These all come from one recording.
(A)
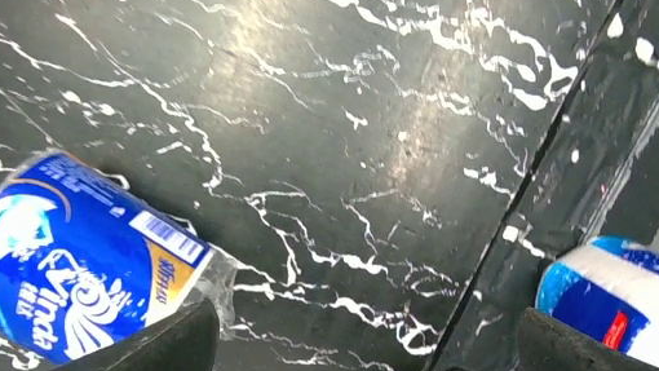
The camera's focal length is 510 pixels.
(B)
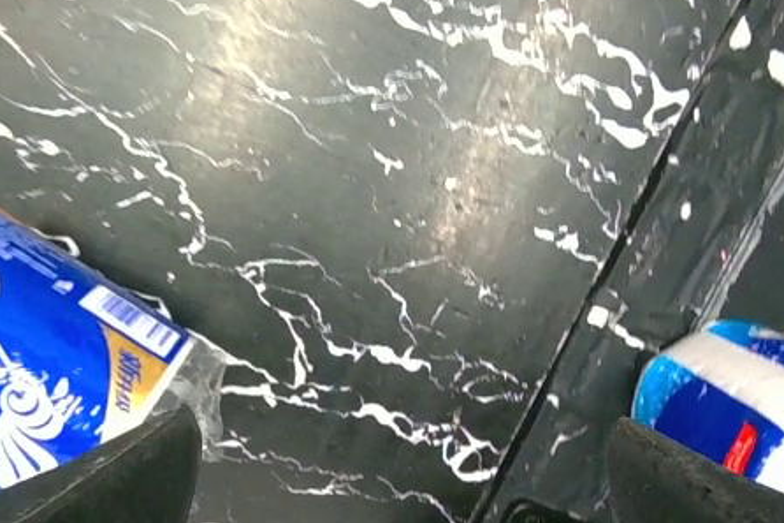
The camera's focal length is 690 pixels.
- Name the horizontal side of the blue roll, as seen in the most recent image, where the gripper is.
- right
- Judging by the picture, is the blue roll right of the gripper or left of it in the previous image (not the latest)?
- left
